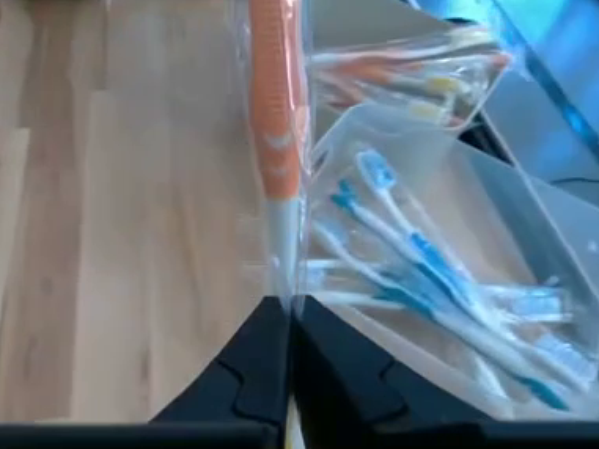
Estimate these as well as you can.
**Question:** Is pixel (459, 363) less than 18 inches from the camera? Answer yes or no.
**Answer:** yes

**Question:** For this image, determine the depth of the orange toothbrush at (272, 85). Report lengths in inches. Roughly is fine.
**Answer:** 4

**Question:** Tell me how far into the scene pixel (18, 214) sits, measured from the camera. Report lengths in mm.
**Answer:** 329

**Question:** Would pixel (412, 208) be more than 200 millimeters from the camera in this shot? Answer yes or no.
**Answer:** yes

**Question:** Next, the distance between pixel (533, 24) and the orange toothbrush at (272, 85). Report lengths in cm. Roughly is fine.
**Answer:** 283

